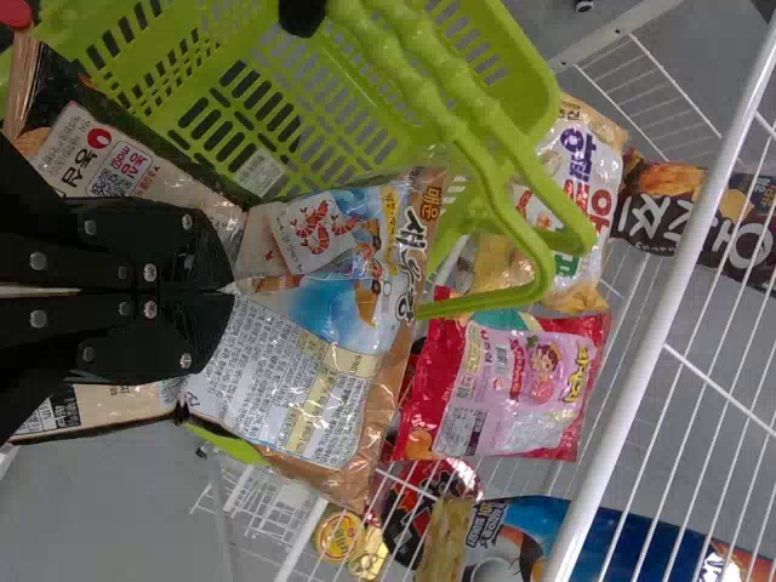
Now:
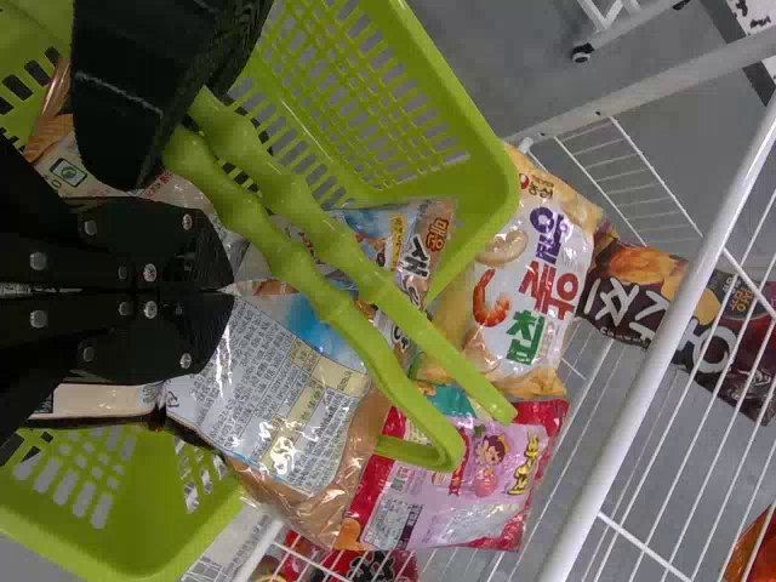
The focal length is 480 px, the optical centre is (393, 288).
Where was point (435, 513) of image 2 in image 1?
[499, 419]
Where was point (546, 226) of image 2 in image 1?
[576, 146]
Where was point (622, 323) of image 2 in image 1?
[656, 235]
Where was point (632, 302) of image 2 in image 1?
[664, 213]
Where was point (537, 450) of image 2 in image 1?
[587, 359]
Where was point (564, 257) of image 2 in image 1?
[596, 175]
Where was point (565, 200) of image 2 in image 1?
[592, 121]
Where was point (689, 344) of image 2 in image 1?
[723, 244]
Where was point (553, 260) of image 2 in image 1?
[586, 177]
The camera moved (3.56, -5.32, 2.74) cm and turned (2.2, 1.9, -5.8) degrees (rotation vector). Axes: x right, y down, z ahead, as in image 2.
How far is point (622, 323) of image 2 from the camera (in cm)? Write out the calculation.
Match in image 1: (656, 235)
Lens distortion: small
Without the rotation = (656, 235) rotated by (-2.2, -1.9, 5.8) degrees = (638, 280)
Parallax in y = 280 − 323 = -43 px
Pixels from centre = 280 − 288 = -8 px
Depth = (focal length × move down − pixels from centre × move ahead) / parallax = (480 × (-5.32) − (-8) × 2.74) / (-43) = (-2553.6 − (-21.92)) / (-43) = -2531.68 / (-43) = 58.9 cm
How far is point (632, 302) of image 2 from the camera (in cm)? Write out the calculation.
Match in image 1: (664, 213)
Lens distortion: small
Without the rotation = (664, 213) rotated by (-2.2, -1.9, 5.8) degrees = (647, 259)
Parallax in y = 259 − 302 = -43 px
Pixels from centre = 259 − 288 = -29 px
Depth = (focal length × move down − pixels from centre × move ahead) / parallax = (480 × (-5.32) − (-29) × 2.74) / (-43) = (-2553.6 − (-79.46)) / (-43) = -2474.14 / (-43) = 57.5 cm
